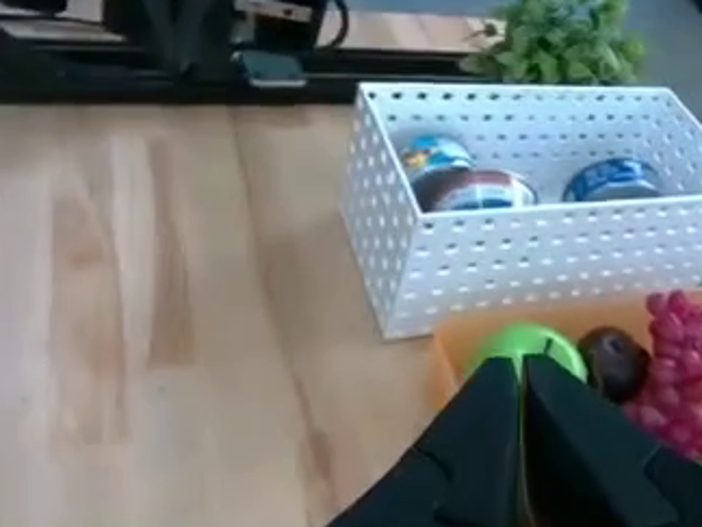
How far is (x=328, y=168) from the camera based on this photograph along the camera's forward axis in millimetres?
636

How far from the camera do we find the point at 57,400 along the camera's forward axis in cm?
44.7

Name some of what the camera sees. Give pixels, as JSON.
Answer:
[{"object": "apple", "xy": [523, 350]}]

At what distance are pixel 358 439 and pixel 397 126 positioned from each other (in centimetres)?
23.6

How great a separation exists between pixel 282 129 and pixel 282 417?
30.2cm

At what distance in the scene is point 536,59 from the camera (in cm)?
61.9

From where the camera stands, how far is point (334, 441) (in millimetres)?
448

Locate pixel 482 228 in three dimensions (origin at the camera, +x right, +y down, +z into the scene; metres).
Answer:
(0.083, -0.022, 0.441)

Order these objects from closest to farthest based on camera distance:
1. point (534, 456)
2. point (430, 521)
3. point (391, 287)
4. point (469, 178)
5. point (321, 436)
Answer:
1. point (430, 521)
2. point (534, 456)
3. point (321, 436)
4. point (391, 287)
5. point (469, 178)

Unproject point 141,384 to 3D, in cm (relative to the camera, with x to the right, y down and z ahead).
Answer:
(-12.7, 7.5, 46.2)

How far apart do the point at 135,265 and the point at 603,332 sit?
1.087ft

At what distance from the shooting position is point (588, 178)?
22.08 inches

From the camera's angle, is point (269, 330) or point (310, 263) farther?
point (310, 263)

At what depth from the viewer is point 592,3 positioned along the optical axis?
2.082 feet

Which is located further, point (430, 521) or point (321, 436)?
point (321, 436)

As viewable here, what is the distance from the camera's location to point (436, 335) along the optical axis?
0.43m

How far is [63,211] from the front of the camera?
55.7 centimetres

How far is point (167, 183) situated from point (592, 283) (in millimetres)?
344
